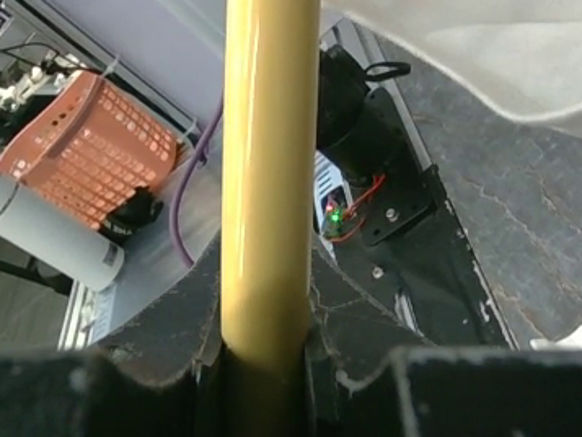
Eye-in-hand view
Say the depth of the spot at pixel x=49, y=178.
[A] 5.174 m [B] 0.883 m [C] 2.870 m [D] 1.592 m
B
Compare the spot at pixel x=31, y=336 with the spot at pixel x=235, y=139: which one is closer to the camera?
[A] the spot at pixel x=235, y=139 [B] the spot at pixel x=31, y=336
A
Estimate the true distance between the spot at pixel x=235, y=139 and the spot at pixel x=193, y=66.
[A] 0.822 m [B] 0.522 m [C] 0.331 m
A
